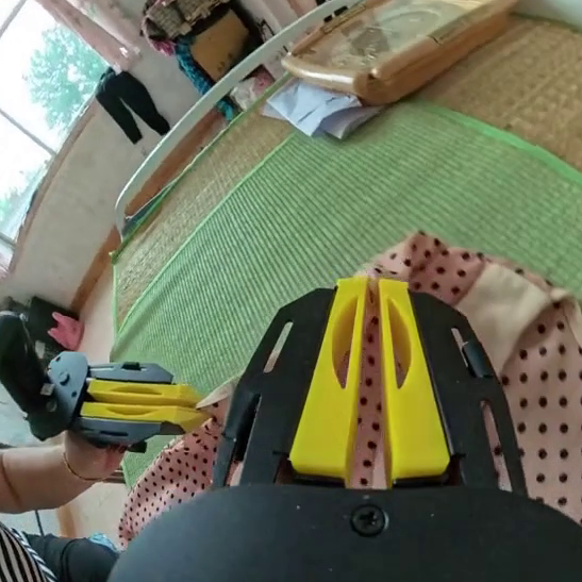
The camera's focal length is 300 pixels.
the point at (488, 199) depth: 0.219 metres
the point at (488, 199) → the point at (387, 22) length: 0.423 metres
Euclidean distance the point at (527, 447) to the point at (317, 234): 0.293 metres
estimated depth of the point at (527, 447): 0.137 metres
the point at (317, 234) vs the point at (511, 363) depth delta: 0.181 metres
the point at (579, 311) depth estimate: 0.140 metres
distant one of the point at (387, 22), the point at (536, 441): The point at (387, 22)
the point at (536, 441) / the point at (579, 311) distance: 0.096 metres
